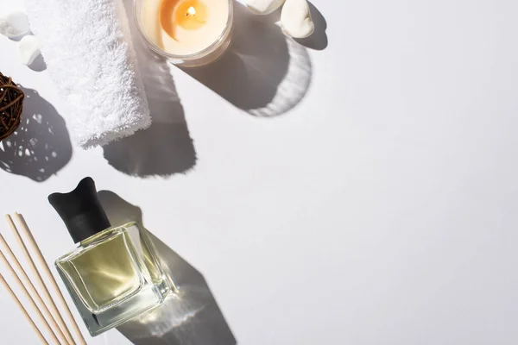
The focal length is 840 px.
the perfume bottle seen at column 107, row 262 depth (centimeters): 59.9
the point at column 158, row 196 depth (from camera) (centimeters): 62.4
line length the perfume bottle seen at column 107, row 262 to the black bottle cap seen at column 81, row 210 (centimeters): 4.6
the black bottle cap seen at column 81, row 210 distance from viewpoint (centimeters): 57.7
